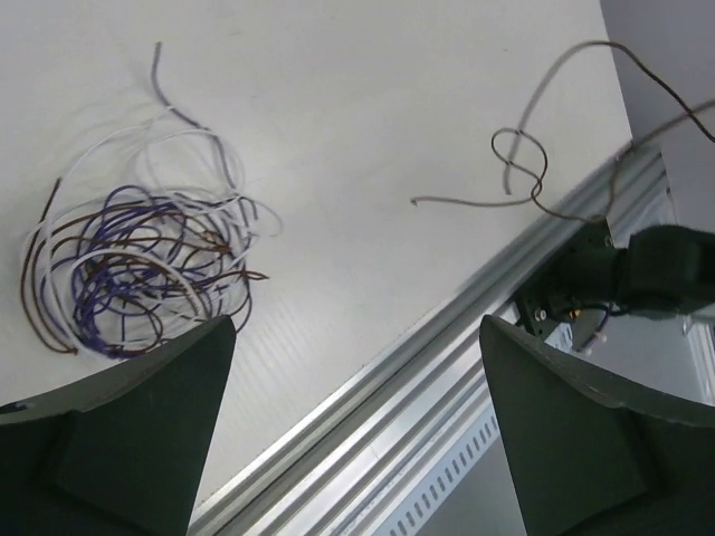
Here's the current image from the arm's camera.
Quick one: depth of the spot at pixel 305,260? About 33.5 cm
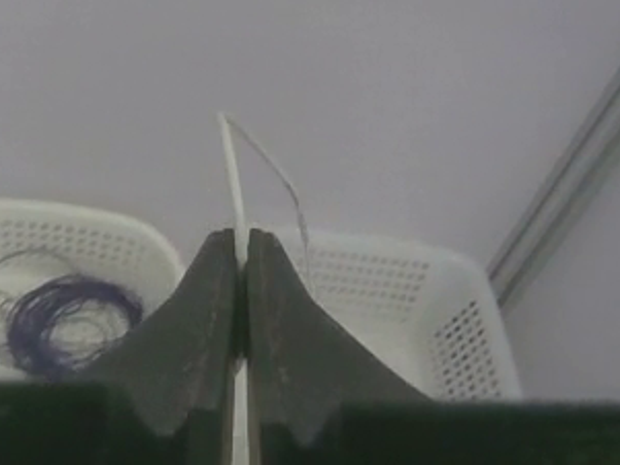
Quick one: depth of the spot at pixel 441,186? About 76.0 cm
